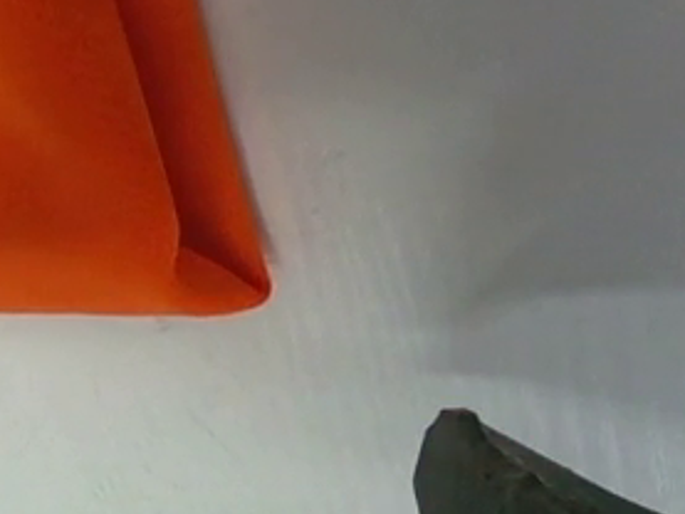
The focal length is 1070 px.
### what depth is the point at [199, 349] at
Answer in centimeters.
18.7cm.

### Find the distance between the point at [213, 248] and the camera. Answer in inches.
6.8in.

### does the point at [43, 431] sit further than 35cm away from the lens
No.

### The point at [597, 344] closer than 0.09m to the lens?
No.

